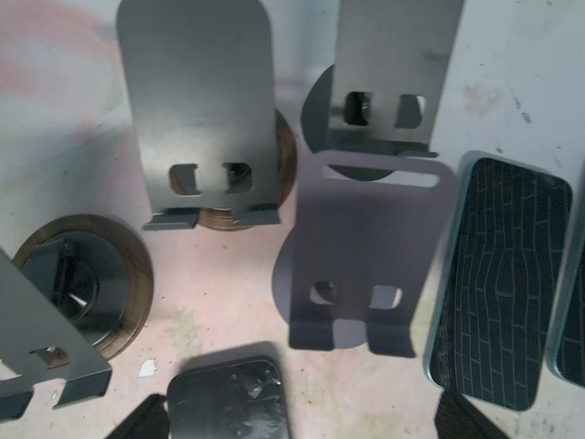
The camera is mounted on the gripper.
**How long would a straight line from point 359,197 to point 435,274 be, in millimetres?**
Close to 125 millimeters.

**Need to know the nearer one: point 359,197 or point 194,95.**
The nearer one is point 359,197.

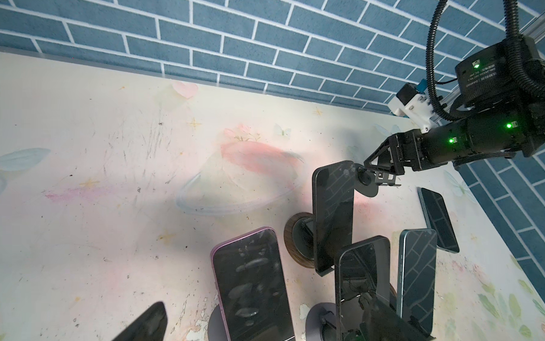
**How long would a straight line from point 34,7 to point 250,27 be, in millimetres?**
Close to 367 millimeters.

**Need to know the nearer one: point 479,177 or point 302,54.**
The nearer one is point 302,54.

